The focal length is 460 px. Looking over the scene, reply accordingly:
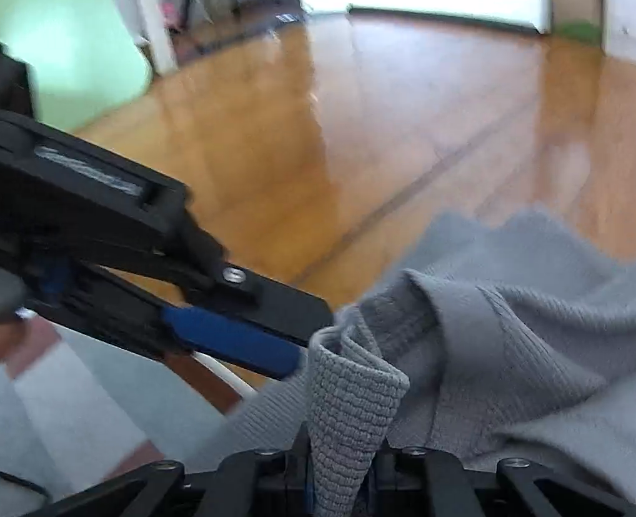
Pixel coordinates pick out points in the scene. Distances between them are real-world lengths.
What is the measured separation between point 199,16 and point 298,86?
178.2 centimetres

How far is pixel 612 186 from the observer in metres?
0.376

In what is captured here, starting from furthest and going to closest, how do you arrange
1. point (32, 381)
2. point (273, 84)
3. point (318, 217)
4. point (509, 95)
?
point (273, 84) > point (509, 95) > point (318, 217) > point (32, 381)

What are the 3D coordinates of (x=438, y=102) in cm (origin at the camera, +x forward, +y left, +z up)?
(58.7, -15.8, 21.4)

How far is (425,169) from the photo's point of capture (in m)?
0.435

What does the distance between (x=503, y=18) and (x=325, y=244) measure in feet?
3.323

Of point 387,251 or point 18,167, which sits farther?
point 387,251

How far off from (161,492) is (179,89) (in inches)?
37.54

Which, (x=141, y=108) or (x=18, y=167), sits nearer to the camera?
(x=18, y=167)

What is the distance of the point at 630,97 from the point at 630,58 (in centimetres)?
32.9

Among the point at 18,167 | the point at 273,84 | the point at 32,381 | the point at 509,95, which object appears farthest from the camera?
the point at 273,84

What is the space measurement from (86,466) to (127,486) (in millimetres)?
198

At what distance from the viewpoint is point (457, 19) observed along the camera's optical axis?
1.119m

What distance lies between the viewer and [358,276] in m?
0.321

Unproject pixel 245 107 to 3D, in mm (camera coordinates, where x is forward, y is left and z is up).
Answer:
(687, 110, 234)

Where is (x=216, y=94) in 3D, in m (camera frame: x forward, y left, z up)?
(0.798, 0.183, 0.303)

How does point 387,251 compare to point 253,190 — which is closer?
point 387,251

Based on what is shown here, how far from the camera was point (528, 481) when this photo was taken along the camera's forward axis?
7.5 cm

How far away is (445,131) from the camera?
1.648 ft

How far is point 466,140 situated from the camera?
1.571ft

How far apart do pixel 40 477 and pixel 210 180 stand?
13.64 inches

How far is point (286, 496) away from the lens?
8.5cm

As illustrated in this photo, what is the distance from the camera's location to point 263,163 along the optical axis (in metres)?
0.501
